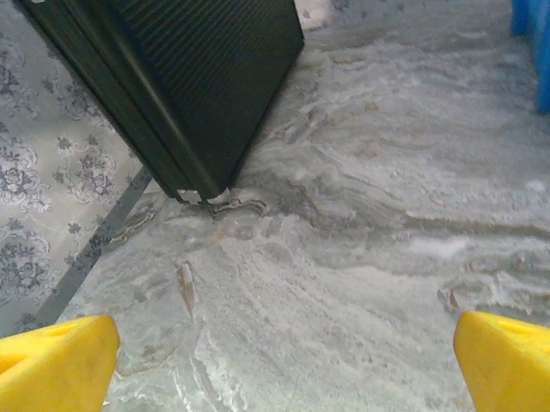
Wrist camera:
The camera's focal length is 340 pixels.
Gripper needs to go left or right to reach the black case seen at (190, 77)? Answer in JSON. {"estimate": "left"}
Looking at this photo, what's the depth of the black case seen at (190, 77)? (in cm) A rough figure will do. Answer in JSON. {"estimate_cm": 26}
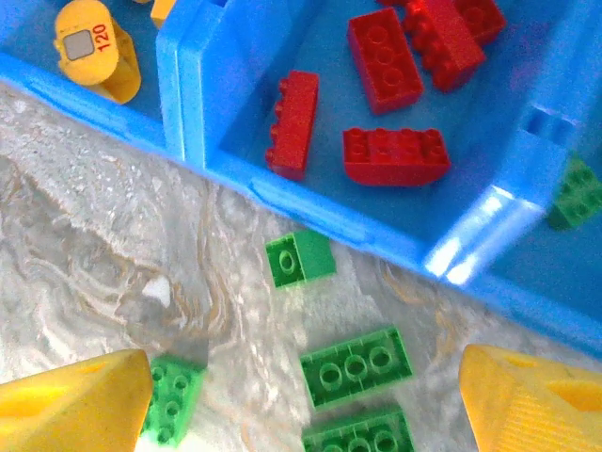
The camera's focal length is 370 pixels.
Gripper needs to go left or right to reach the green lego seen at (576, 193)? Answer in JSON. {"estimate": "right"}
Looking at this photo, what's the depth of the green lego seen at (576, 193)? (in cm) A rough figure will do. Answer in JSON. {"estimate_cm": 23}
